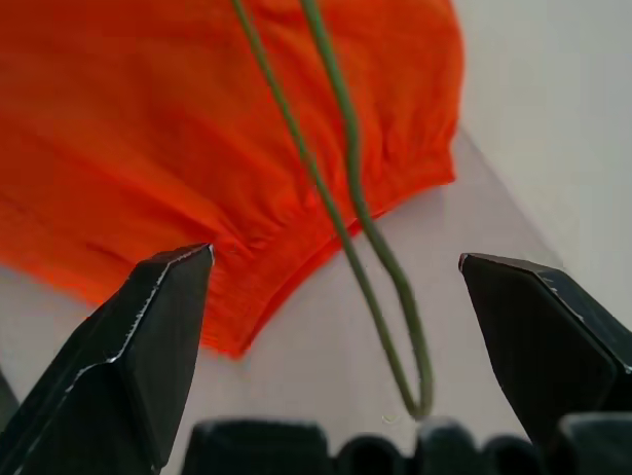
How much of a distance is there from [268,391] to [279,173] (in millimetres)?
147

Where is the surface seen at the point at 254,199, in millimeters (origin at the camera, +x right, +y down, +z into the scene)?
(-42, -26, 278)

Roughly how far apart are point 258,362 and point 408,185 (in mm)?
169

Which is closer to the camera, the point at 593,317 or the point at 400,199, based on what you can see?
the point at 593,317

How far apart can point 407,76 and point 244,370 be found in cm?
25.8

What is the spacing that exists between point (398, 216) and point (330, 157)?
0.07 metres

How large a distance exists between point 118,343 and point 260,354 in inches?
8.53

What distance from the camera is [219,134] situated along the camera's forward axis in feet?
0.91

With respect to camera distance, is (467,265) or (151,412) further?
(467,265)

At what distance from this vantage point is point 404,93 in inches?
12.81

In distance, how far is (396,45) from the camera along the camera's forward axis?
32.9cm

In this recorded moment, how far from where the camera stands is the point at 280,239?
0.28m

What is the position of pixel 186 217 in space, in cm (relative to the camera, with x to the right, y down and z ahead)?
(-8.1, -1.3, 25.4)

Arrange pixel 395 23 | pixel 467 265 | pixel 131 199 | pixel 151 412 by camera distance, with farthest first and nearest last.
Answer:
pixel 395 23
pixel 131 199
pixel 467 265
pixel 151 412

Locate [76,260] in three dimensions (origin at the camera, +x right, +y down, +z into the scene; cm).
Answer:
(-13.6, 1.3, 22.7)

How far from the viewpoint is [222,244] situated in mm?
259

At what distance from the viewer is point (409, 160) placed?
1.042 ft

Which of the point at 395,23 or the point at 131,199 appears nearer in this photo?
the point at 131,199

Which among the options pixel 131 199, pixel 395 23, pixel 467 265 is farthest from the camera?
pixel 395 23

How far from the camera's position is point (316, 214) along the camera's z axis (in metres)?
0.29

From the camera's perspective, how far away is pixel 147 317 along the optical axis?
0.207 feet

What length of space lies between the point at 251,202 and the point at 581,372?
0.772 ft

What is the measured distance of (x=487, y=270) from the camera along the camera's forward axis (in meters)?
0.09
